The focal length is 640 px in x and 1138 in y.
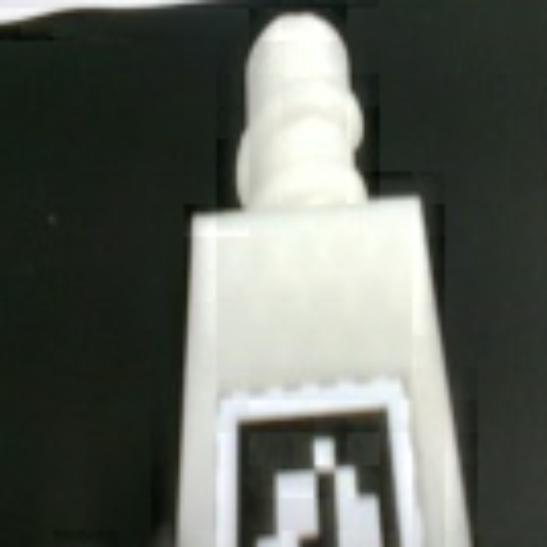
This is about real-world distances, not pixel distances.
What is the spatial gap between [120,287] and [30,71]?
0.054m

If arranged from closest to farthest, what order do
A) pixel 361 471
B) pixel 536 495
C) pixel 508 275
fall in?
pixel 361 471 < pixel 536 495 < pixel 508 275

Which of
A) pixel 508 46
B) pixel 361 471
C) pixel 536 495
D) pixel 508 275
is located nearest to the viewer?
pixel 361 471

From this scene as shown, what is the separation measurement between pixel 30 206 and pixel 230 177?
4.7 centimetres

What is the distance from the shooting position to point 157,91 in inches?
6.61

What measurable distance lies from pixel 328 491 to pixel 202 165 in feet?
0.282

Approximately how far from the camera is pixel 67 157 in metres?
0.160

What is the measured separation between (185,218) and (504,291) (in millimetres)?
71

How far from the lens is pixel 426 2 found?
6.89 inches

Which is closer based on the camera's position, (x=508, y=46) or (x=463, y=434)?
(x=463, y=434)

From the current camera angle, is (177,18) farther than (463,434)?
Yes

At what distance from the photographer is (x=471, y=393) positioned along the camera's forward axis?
12.6 cm

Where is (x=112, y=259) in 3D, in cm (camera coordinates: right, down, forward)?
(-3.6, -0.2, 14.6)

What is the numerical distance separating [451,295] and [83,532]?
7.8 centimetres

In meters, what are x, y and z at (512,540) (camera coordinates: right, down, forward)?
(0.042, 0.027, 0.114)

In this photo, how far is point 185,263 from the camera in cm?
14.4

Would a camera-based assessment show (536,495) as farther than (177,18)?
No

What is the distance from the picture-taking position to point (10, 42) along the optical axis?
179 millimetres

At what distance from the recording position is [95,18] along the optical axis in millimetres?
182

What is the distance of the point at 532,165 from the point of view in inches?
5.87

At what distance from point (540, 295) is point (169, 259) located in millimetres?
80

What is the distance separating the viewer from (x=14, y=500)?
12.4 cm

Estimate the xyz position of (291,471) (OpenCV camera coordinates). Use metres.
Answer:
(0.002, 0.014, 0.081)
